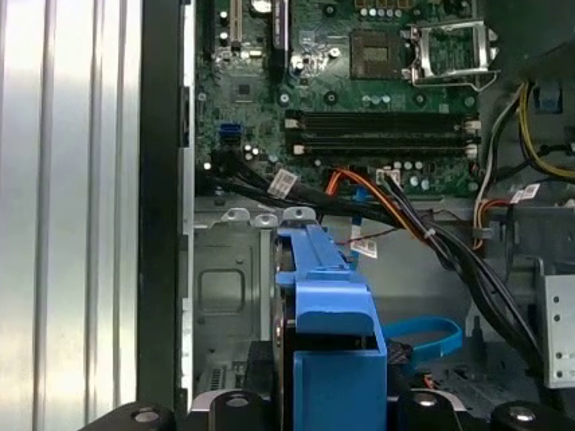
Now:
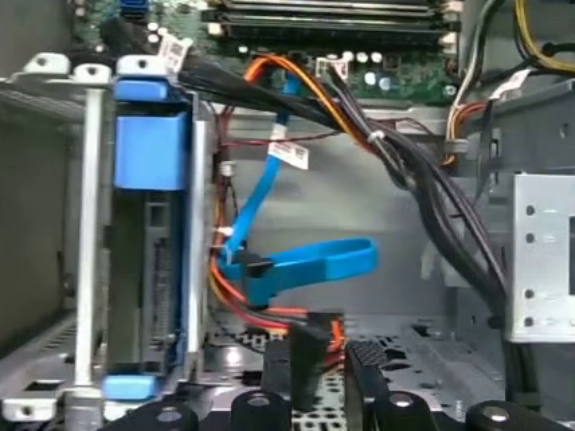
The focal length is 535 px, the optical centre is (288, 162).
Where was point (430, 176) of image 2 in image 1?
[474, 264]
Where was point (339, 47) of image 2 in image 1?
[390, 158]
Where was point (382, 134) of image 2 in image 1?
[433, 231]
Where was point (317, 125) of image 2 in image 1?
[384, 225]
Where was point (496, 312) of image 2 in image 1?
[530, 365]
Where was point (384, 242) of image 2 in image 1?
[427, 305]
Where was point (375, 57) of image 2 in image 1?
[418, 165]
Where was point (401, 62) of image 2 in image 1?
[436, 167]
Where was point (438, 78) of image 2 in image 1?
[464, 177]
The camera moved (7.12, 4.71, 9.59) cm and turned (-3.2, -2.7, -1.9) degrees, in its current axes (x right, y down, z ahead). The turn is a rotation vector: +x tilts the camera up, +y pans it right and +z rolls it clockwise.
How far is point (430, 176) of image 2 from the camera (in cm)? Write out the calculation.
In image 1: (474, 264)
Lens distortion: small
With the camera's turn undone = (474, 264) rotated by (3.2, 2.7, 1.9) degrees = (498, 241)
Parallax in x = 498 - 430 = 68 px
Pixels from centre = 498 - 288 = 210 px
Depth = (focal length · move right - pixels from centre · move ahead) / parallax = (535 · 7.12 - 210 · 9.59) / 68 = (3809.2 - 2013.9) / 68 = 1795.3 / 68 = 26.4 cm
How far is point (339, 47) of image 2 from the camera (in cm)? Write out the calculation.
In image 1: (390, 158)
Lens distortion: small
With the camera's turn undone = (390, 158) rotated by (3.2, 2.7, 1.9) degrees = (417, 132)
Parallax in y = 132 - 47 = 85 px
Pixels from centre = 132 - 162 = -30 px
Depth = (focal length · move down - pixels from centre · move ahead) / parallax = (535 · 4.71 - (-30) · 9.59) / 85 = (2519.85 - (-287.7)) / 85 = 2807.55 / 85 = 33.0 cm
